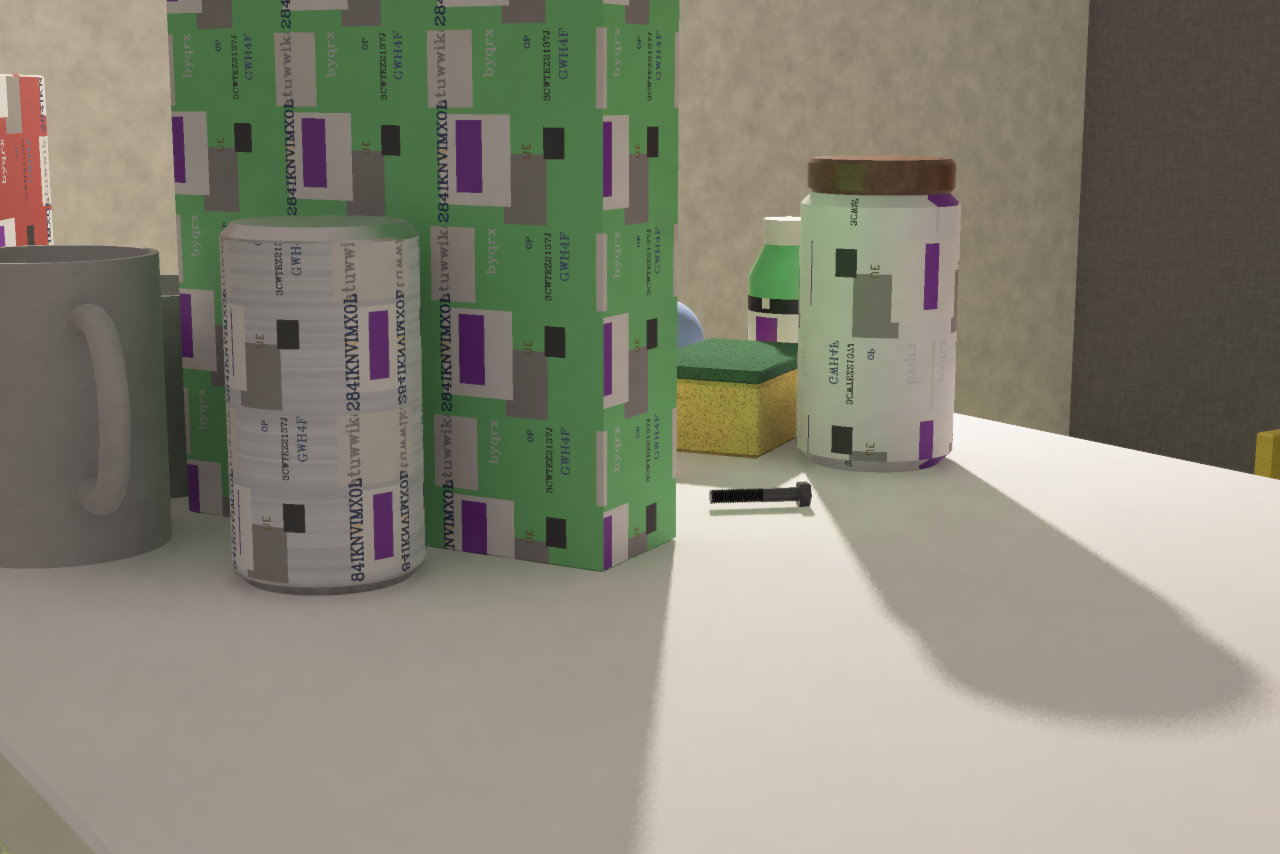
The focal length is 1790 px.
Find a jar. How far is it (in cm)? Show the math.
Location: (878, 312)
Endpoints: (875, 471), (881, 155)
Size in the image = sqrt((881 - 875)^2 + (471 - 155)^2) = 316 px
Physical size ≈ 13.7 cm
Depth = focal length * physical size / size in the image = 1790 * 13.7 / 316 = 77.6 cm
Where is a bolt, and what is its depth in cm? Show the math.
Location: (765, 495)
Endpoints: (709, 494), (811, 494)
Size in the image = 811 - 709 = 102 px
Physical size ≈ 4.1 cm
Depth = focal length * physical size / size in the image = 1790 * 4.1 / 102 = 72.0 cm
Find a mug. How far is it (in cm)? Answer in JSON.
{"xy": [62, 406], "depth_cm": 62.0}
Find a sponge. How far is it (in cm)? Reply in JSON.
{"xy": [736, 397], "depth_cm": 81.7}
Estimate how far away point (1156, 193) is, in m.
4.900
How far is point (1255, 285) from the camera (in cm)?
465.3
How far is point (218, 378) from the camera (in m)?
0.695
